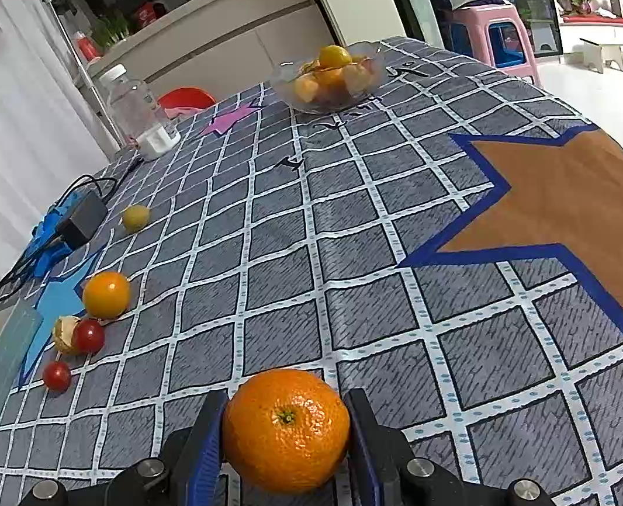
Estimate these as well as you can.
<question>Find out if the point at <256, 173> is farther than 400 mm from the camera
Format: JSON</question>
<answer>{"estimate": false}</answer>
<question>How much distance separates the camera from the point at <88, 37>? Answer in millimeters. Roughly is fine. Format: JSON</question>
<answer>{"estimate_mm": 1323}</answer>
<question>Of the two, the point at <242, 463> and the point at <188, 80>, which one is farther back? Format: JSON</question>
<answer>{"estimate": "point at <188, 80>"}</answer>
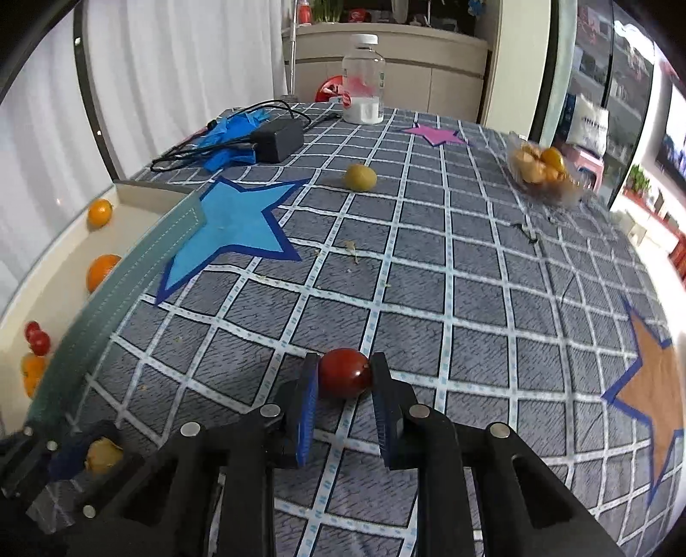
<question>Find out if the point at <194, 345> is farther than 200 mm from the camera
Format: JSON</question>
<answer>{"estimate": false}</answer>
<question>How much distance separates the camera from the point at <308, 74>? Answer in millimeters. Roughly is fine. Format: JSON</question>
<answer>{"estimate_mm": 1097}</answer>
<question>Of the two, the point at <395, 447> and the point at <559, 239>, which one is farther back? Format: JSON</question>
<answer>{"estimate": "point at <559, 239>"}</answer>
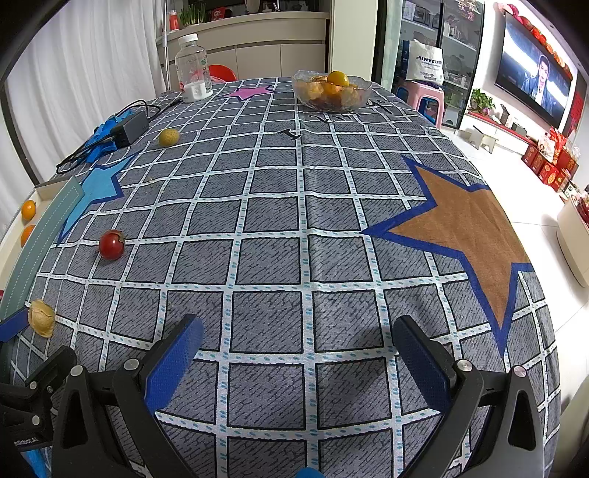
<question>Find out if the point at <353, 82> is farther than 700 mm from the camera
Format: JSON</question>
<answer>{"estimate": false}</answer>
<question>How much distance separates the camera from the point at <383, 192>? Answer in millimeters. Roughly is fine. Format: JSON</question>
<answer>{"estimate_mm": 172}</answer>
<question>Of the two, the point at <418, 121> and the point at <275, 398>, which one is farther back? Format: JSON</question>
<answer>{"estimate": "point at <418, 121>"}</answer>
